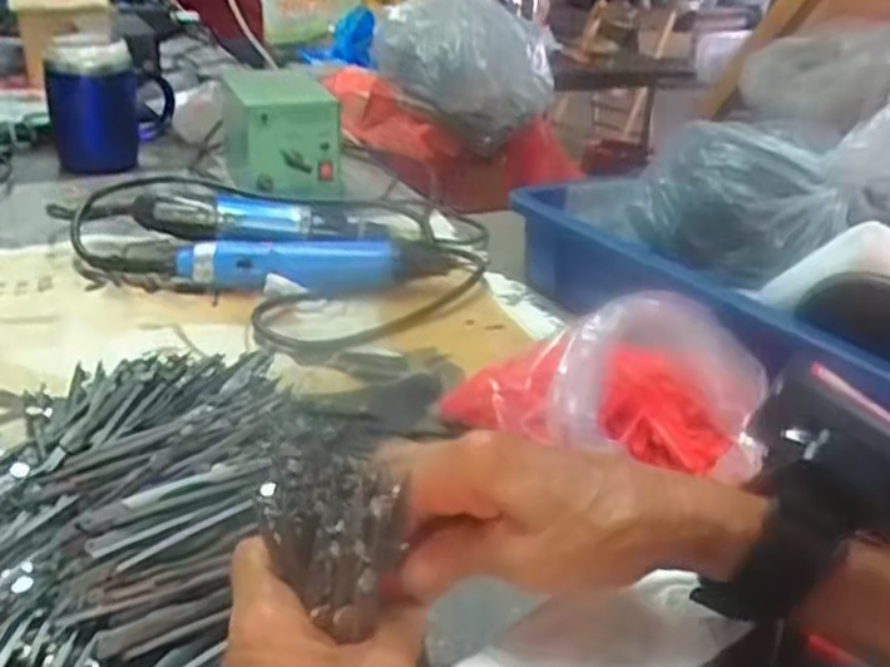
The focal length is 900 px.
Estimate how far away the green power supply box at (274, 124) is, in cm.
87.7
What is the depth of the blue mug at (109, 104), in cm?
91.8
